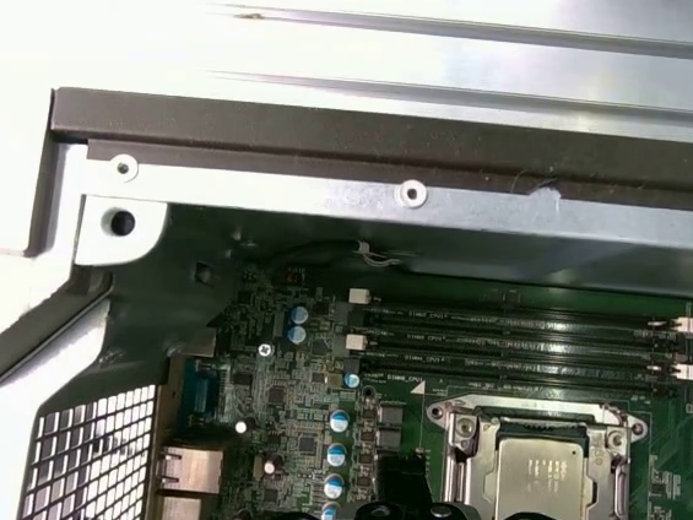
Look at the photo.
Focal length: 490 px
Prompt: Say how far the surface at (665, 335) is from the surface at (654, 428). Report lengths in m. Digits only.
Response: 0.04

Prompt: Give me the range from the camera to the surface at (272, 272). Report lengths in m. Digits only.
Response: 0.23

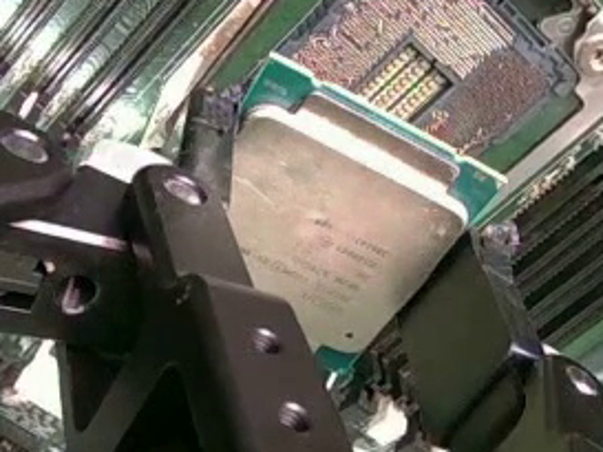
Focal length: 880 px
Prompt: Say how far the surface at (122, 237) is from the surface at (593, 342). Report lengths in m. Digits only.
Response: 0.15

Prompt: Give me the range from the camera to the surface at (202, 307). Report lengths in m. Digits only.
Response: 0.09

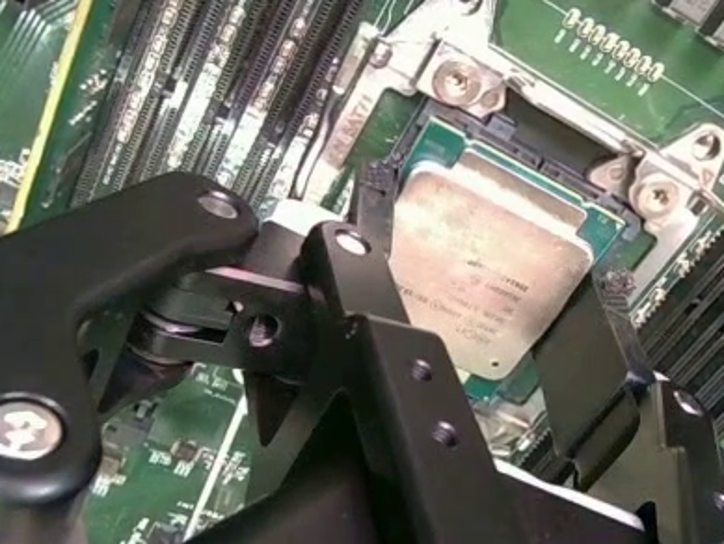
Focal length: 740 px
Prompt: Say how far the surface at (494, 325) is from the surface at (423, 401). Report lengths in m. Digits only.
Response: 0.07

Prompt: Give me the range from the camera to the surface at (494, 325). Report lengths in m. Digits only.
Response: 0.15

